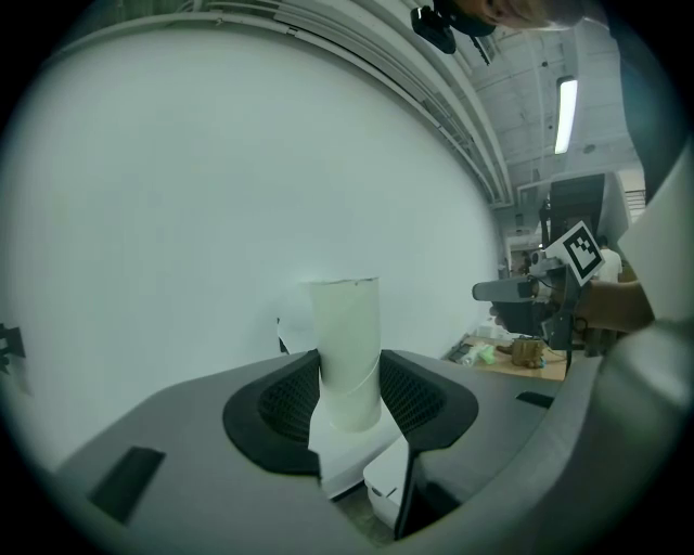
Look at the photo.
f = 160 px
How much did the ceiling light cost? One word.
Unknown
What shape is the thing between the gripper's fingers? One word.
Cylinder
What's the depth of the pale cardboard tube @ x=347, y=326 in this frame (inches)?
3.6
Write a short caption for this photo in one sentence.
A gripper holds a pale tube upright in front of a plain white wall.
